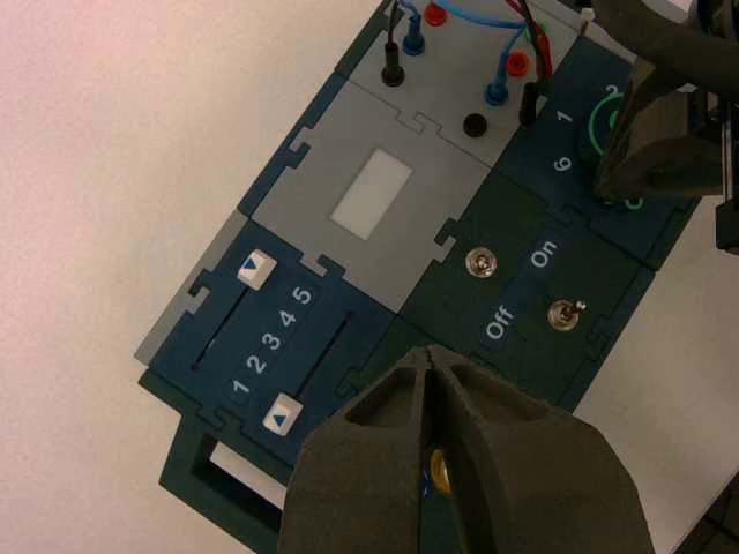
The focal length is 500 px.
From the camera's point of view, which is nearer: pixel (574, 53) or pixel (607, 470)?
pixel (607, 470)
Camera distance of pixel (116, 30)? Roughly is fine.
roughly 0.40 m
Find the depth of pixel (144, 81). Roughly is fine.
roughly 0.39 m
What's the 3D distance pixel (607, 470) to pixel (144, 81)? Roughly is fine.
roughly 0.42 m
